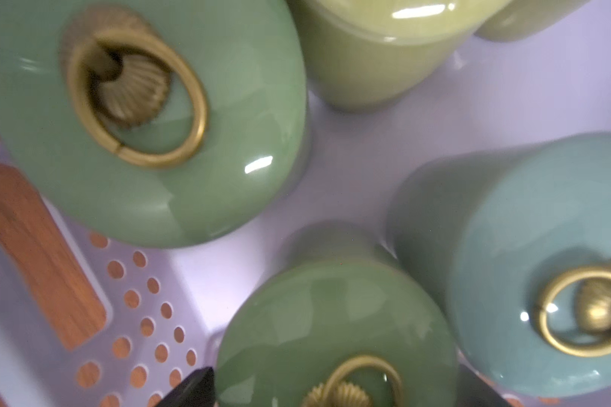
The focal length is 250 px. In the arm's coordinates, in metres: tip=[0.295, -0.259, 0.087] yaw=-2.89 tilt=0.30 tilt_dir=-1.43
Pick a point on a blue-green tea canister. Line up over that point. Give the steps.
Blue-green tea canister: pixel (148, 100)
Going straight down, the gripper lands at: (333, 372)
Error right in the picture ≈ -0.043 m
Error up in the picture ≈ 0.083 m
Picture right, in the arm's axes = (cos(yaw), sin(yaw)) = (cos(-2.89), sin(-2.89)) = (-0.969, -0.249)
Picture up, in the arm's axes = (-sin(yaw), cos(yaw)) = (0.249, -0.969)
Move = error right * picture right + error up * picture up = -0.043 * (-0.969, -0.249) + 0.083 * (0.249, -0.969) = (0.062, -0.070) m
New position = tip + move = (0.295, -0.259) + (0.062, -0.070) = (0.357, -0.329) m
Length of the move = sqrt(0.062^2 + (-0.070)^2) = 0.094 m
Lined up already (within 0.02 m)? 0.094 >= 0.02, so no
